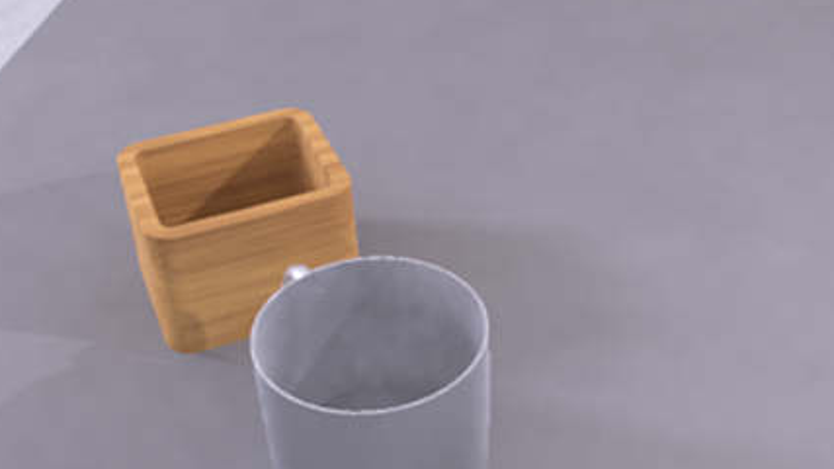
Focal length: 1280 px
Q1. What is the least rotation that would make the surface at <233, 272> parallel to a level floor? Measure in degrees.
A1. 90 degrees

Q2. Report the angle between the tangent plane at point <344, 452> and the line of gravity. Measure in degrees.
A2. 1 degree

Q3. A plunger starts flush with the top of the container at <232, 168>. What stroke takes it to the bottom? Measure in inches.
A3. 2.5 inches

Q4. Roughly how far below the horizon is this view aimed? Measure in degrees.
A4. 37 degrees

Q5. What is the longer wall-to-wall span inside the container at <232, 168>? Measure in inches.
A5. 3.4 inches

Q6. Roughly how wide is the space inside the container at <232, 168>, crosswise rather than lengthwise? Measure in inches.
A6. 2.9 inches

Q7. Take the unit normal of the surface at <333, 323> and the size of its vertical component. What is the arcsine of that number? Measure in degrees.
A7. 1 degree

